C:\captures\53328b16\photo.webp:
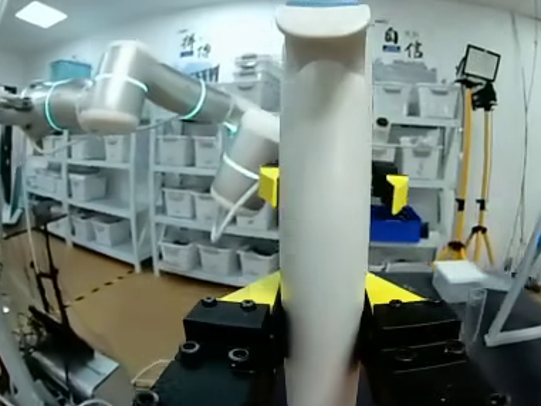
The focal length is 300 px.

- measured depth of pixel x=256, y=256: 2.2 m
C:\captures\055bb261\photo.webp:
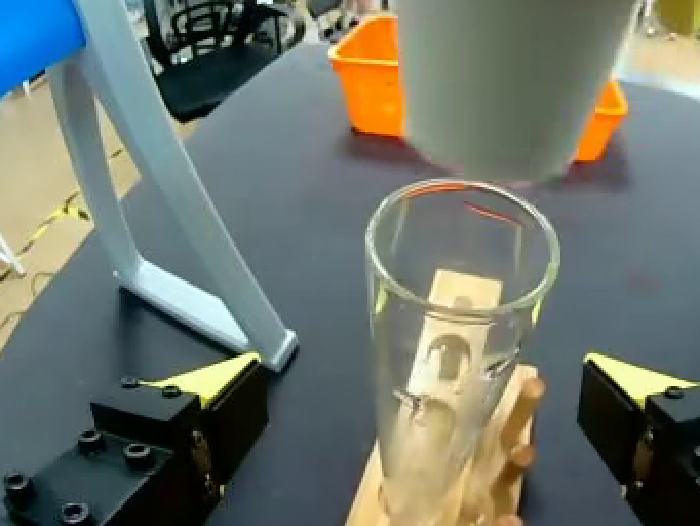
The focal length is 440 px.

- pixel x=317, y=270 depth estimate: 0.3 m
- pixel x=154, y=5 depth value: 1.2 m
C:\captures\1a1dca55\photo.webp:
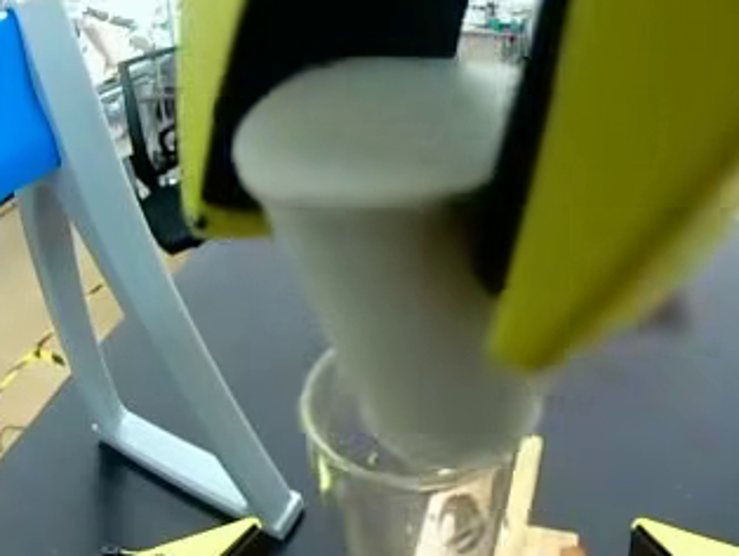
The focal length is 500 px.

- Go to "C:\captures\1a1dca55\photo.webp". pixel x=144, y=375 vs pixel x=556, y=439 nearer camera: pixel x=556, y=439
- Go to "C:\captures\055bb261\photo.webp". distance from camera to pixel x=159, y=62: 1.4 m
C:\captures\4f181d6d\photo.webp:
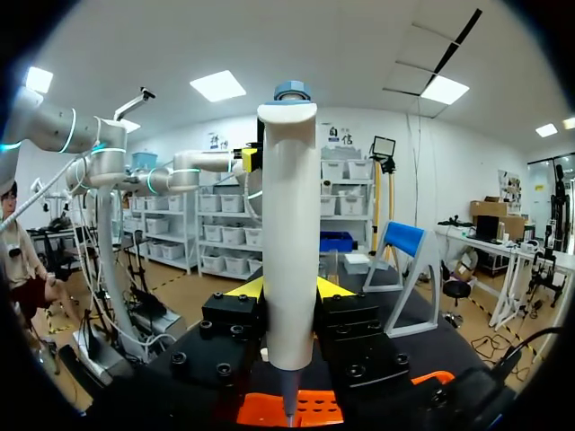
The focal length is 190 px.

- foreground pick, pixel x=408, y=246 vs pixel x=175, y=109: pixel x=408, y=246
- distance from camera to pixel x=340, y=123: 2.6 m
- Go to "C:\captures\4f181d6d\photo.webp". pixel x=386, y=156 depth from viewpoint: 1.9 m
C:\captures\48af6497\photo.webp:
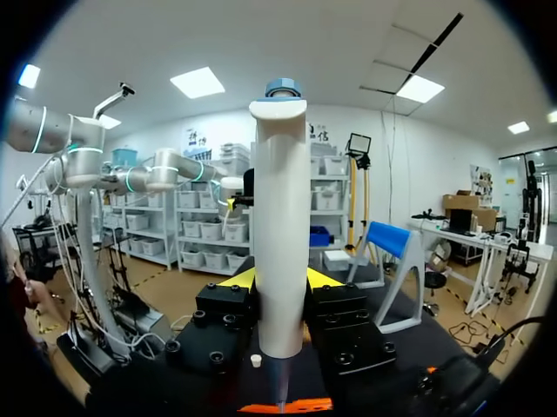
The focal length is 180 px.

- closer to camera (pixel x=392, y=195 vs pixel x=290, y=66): pixel x=290, y=66
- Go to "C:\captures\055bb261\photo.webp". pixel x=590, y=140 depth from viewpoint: 0.4 m
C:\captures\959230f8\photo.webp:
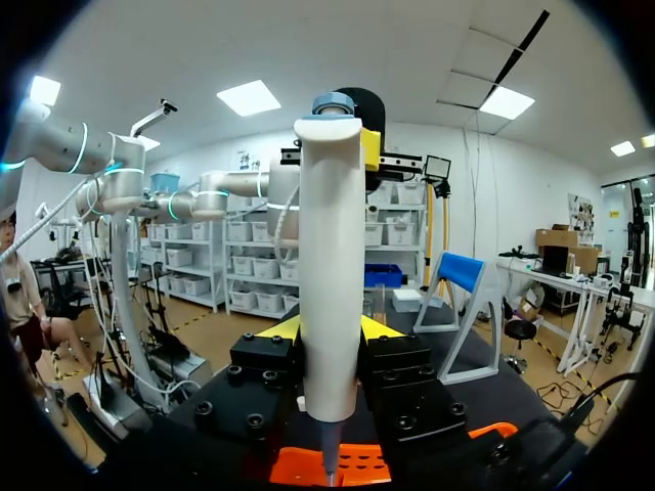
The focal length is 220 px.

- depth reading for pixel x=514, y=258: 1.7 m
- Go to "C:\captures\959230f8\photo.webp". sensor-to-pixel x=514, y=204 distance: 2.3 m
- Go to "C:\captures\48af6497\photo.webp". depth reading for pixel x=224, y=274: 2.4 m
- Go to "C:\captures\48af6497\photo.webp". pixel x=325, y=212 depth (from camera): 2.1 m
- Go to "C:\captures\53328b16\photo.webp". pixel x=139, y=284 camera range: 2.3 m
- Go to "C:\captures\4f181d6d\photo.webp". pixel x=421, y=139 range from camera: 2.4 m
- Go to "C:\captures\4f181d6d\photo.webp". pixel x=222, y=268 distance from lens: 2.5 m
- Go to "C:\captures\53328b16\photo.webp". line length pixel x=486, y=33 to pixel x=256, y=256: 2.8 m
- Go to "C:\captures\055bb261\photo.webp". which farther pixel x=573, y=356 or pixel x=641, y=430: pixel x=573, y=356
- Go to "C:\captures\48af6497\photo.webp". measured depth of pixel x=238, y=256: 2.3 m
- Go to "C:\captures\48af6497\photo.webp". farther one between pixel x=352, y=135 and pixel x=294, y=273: pixel x=352, y=135
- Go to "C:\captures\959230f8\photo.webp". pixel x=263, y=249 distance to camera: 2.8 m
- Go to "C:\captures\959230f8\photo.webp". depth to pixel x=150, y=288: 2.9 m
